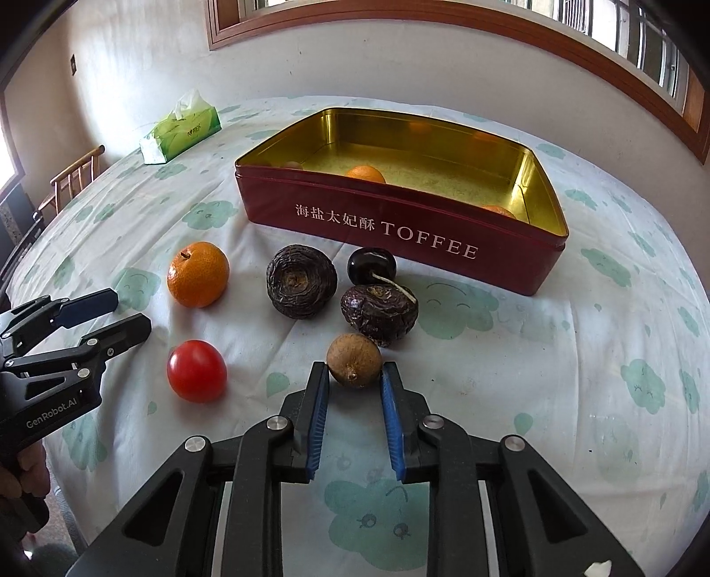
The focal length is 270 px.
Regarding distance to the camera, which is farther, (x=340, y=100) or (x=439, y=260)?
(x=340, y=100)

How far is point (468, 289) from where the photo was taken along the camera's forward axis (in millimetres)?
161

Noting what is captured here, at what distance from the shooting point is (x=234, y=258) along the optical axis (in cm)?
17.9

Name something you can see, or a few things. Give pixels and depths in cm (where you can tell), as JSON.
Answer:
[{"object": "dark cherry", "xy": [372, 265], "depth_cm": 14.7}, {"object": "wooden chair", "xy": [76, 175]}, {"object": "red toffee tin", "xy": [400, 231], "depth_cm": 16.1}, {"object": "small brown round fruit", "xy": [354, 366], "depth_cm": 11.2}, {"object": "orange fruit", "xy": [365, 174]}, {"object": "red tomato", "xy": [196, 371], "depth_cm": 10.6}]

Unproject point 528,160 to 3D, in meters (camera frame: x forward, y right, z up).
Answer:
(0.212, 0.179, 0.145)

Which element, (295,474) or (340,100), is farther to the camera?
(340,100)

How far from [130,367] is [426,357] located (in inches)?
7.06

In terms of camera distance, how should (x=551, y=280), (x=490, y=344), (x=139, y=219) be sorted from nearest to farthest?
(x=490, y=344) < (x=551, y=280) < (x=139, y=219)

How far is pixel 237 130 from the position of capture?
377mm

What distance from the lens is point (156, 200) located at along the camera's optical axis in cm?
24.9

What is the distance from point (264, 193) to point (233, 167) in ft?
0.50

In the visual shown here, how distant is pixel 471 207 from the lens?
13.0 centimetres

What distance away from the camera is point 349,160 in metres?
0.27

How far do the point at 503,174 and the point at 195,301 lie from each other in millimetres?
315

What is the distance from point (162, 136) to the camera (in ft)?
0.97

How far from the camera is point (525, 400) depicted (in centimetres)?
11.6

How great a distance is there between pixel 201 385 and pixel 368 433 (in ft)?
0.26

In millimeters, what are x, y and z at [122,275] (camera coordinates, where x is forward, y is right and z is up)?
(175, -203, 23)
